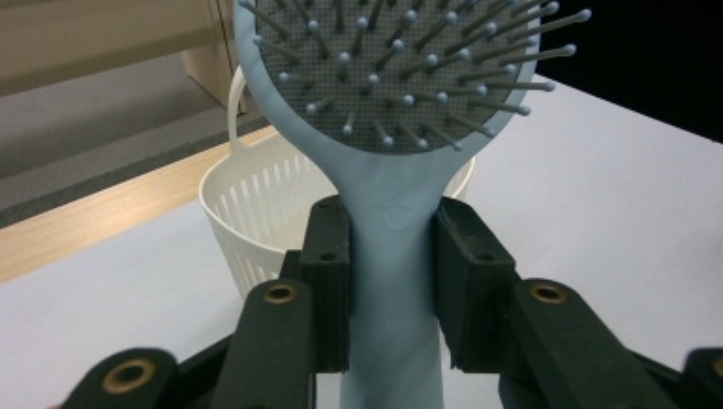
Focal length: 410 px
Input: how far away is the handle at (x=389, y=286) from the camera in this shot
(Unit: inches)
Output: Around 3.6 inches.
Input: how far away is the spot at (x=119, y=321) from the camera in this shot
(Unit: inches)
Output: Around 10.5 inches.
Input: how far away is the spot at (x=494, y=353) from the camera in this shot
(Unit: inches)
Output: Around 3.2 inches.
